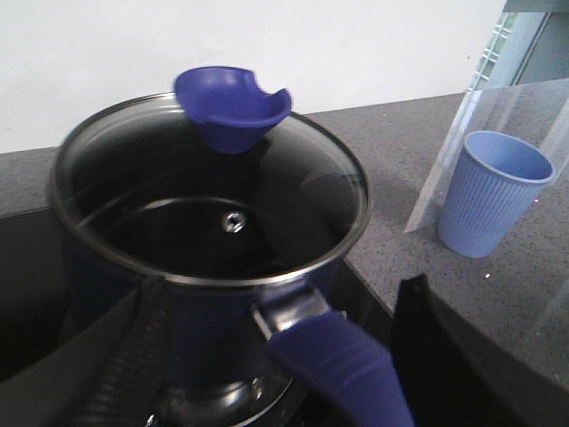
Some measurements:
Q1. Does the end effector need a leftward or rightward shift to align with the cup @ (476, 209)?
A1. right

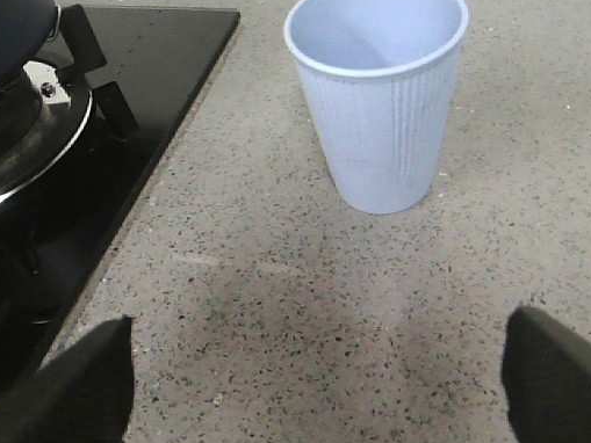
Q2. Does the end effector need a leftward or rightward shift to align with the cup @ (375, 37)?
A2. right

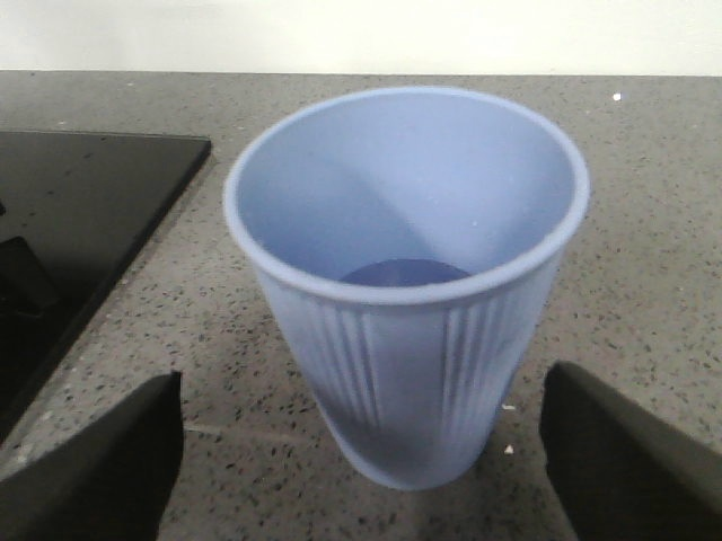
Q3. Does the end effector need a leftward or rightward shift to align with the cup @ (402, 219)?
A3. right

